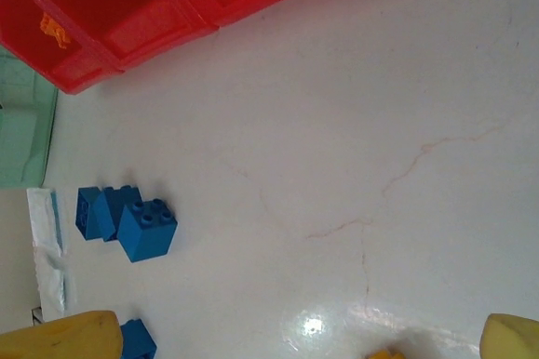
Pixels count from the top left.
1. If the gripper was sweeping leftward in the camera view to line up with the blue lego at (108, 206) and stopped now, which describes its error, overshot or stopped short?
Stopped short
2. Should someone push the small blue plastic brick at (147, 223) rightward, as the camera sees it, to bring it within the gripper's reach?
Yes
